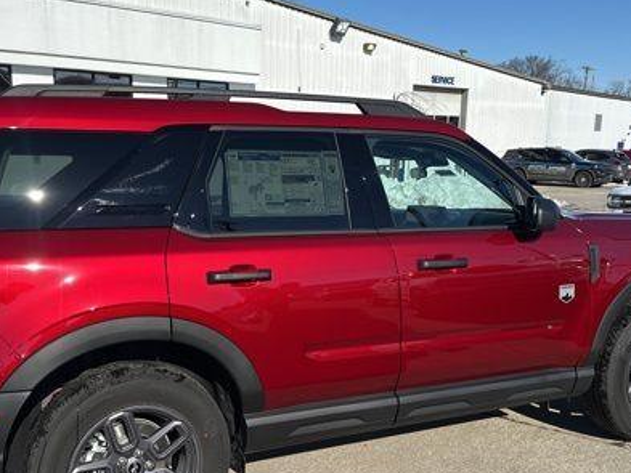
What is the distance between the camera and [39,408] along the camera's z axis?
9.14 feet

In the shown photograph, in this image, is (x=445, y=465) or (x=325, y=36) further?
(x=325, y=36)

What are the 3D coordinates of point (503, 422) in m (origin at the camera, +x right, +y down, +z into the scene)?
(1.18, 1.17, 4.45)

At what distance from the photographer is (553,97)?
1571 inches

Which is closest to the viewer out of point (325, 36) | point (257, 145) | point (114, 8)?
point (257, 145)

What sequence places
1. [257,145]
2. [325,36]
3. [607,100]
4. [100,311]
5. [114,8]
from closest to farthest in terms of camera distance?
[100,311] < [257,145] < [114,8] < [325,36] < [607,100]

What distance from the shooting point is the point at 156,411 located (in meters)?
2.87

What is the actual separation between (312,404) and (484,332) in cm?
97

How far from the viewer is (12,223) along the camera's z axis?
8.85 feet

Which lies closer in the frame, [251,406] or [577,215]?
[251,406]

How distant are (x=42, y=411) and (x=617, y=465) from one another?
2983 millimetres

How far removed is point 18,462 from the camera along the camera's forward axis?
276cm

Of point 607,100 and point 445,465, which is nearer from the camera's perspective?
point 445,465

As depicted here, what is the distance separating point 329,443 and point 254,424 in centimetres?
110

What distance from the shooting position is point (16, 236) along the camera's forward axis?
266cm

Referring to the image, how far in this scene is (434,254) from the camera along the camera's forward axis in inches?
133

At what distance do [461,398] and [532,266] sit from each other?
76cm

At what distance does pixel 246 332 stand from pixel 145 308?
1.45 ft

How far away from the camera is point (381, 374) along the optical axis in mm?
3309

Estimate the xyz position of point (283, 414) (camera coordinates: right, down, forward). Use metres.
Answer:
(-0.14, 0.80, 3.14)

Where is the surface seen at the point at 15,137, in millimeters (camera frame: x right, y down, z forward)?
(-1181, -391, 2762)

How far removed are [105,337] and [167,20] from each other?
58.8 feet

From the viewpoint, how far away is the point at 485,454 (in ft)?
13.0
